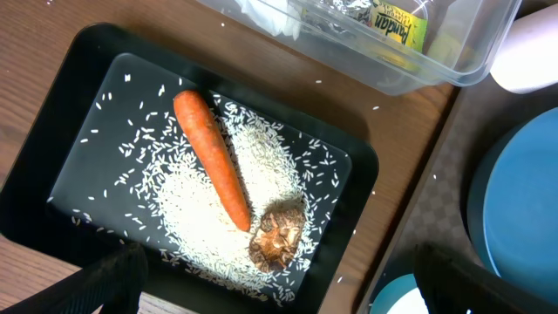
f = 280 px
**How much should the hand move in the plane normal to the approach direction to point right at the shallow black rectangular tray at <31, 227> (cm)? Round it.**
left: 22cm / down: 9cm

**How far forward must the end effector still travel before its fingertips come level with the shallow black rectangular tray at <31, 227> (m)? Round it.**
0.12m

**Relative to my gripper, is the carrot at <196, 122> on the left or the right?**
left

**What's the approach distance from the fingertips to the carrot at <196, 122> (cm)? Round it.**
16cm

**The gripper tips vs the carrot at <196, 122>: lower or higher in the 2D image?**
lower

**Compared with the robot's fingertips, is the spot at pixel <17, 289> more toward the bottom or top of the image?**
bottom

